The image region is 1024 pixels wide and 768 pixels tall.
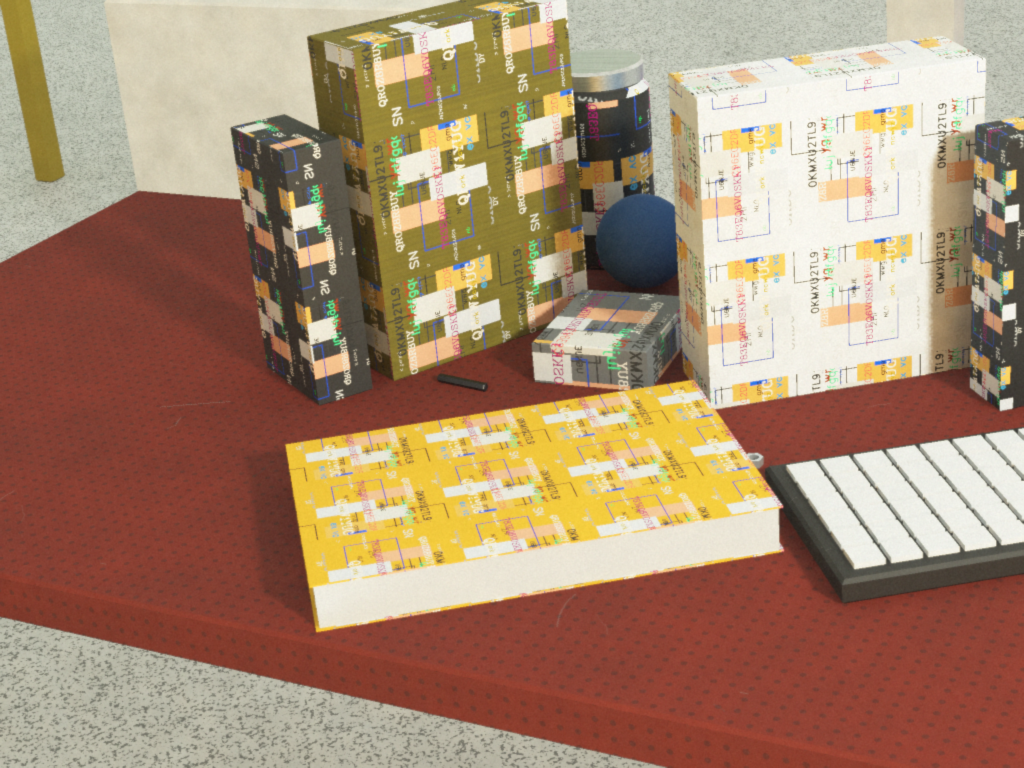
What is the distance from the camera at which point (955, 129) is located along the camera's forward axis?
3.466 ft

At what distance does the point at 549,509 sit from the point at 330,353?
25.5 cm

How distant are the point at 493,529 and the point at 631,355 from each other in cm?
22.8

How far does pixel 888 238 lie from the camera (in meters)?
1.076

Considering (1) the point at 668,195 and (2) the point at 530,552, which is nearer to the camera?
(2) the point at 530,552

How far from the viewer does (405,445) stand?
1030 mm

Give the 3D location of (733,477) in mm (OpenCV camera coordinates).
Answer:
(118, 50, 961)

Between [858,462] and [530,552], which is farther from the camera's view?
[858,462]

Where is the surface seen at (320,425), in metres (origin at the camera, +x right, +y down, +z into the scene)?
(-0.119, 0.026, 1.128)

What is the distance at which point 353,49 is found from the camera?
109.0 cm

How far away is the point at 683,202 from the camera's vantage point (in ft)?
3.560

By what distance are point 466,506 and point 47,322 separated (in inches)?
19.78

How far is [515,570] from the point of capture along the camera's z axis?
0.915 m

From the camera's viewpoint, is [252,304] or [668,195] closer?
[252,304]

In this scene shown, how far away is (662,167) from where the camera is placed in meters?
3.708

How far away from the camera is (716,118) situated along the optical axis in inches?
40.36

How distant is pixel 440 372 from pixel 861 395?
10.77 inches
